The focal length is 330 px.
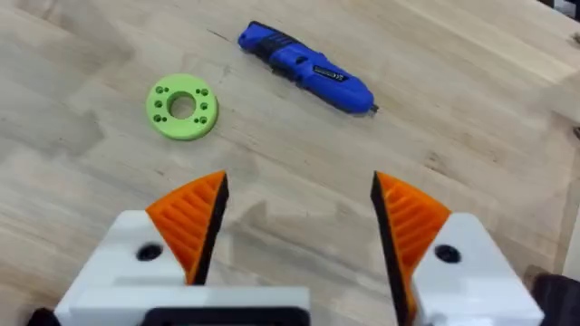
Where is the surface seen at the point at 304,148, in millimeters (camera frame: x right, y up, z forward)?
(14, 13, 460)

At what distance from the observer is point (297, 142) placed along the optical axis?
1.510 ft

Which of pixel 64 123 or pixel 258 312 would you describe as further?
pixel 64 123

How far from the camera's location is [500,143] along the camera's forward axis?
504 millimetres

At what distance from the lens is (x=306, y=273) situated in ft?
1.444

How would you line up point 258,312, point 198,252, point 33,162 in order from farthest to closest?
point 33,162
point 198,252
point 258,312

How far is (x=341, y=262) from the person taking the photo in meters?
0.448

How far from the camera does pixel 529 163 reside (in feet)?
1.670

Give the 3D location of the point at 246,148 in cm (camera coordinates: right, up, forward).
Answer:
(-6.5, 1.4, 45.0)

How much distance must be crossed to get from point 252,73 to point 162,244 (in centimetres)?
39.0

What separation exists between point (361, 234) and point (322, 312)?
11.6cm

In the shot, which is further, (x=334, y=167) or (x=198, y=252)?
(x=334, y=167)

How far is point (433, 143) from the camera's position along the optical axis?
0.486 meters

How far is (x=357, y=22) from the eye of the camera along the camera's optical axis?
1.618 feet

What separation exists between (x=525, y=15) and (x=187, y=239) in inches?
25.31

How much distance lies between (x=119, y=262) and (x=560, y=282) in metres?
0.592

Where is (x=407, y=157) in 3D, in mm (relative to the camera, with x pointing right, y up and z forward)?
(163, 2, 478)

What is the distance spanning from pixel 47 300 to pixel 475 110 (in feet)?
2.069

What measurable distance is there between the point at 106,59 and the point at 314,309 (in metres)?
0.430

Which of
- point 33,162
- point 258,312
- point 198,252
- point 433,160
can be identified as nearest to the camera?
point 258,312

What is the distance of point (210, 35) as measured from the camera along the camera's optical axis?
46.2 centimetres

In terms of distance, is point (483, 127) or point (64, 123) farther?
point (483, 127)

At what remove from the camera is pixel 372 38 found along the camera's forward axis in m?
0.494
